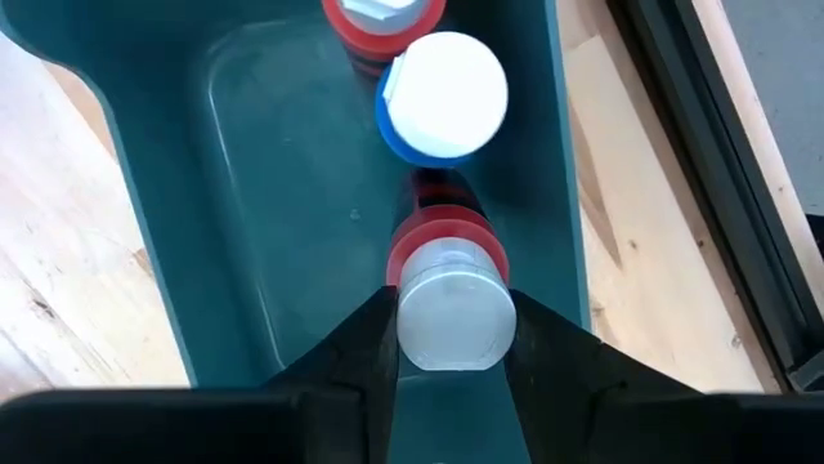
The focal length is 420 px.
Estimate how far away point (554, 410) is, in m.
0.073
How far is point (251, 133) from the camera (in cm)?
18.8
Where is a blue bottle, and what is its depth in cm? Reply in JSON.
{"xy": [440, 90], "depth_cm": 9.3}
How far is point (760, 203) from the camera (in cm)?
18.6
